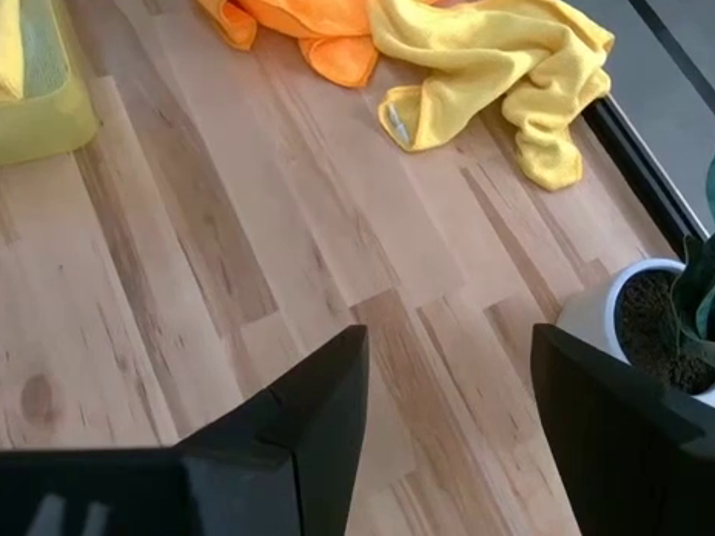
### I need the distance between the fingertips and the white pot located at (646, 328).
0.260 m.

